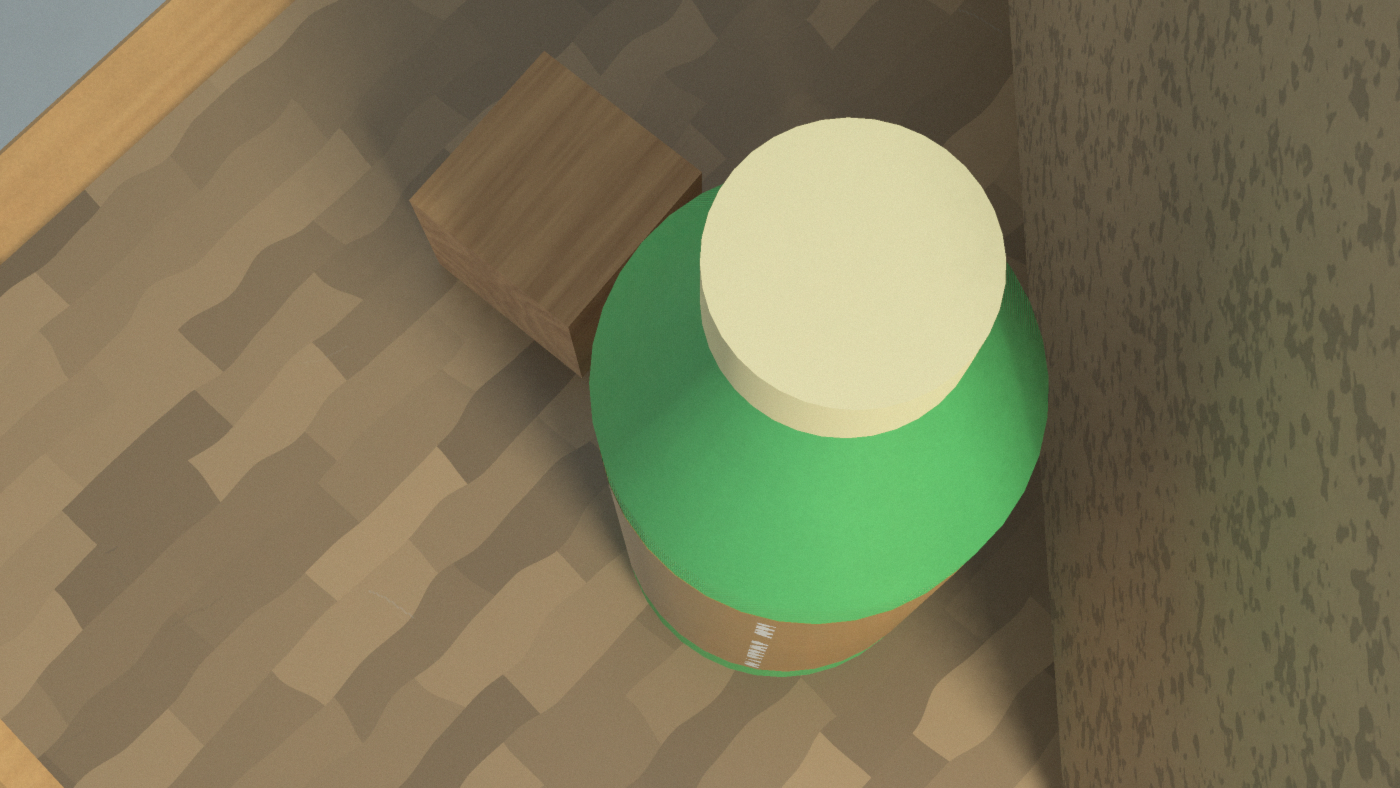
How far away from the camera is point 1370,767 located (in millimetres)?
170

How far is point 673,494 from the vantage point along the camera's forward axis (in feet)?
0.668

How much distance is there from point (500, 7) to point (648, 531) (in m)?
0.171

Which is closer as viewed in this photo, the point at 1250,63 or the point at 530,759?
the point at 1250,63

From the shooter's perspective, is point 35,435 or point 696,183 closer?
point 696,183

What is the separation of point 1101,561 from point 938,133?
10.3 cm

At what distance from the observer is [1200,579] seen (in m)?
0.226

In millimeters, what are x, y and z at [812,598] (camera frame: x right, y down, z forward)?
(14, 25, 208)

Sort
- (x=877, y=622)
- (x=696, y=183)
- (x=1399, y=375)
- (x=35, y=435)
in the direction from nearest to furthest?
(x=1399, y=375) → (x=877, y=622) → (x=696, y=183) → (x=35, y=435)

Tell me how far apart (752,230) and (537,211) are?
0.448 feet

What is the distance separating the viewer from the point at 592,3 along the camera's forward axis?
0.350 meters

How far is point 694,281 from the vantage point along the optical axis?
0.634ft

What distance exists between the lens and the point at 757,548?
0.202m

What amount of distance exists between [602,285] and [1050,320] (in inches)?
3.28

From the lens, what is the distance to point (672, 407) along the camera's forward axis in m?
0.197

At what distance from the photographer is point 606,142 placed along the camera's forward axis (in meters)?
0.304

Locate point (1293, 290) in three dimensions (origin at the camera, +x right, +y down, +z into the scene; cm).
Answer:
(6.5, -1.1, 18.9)
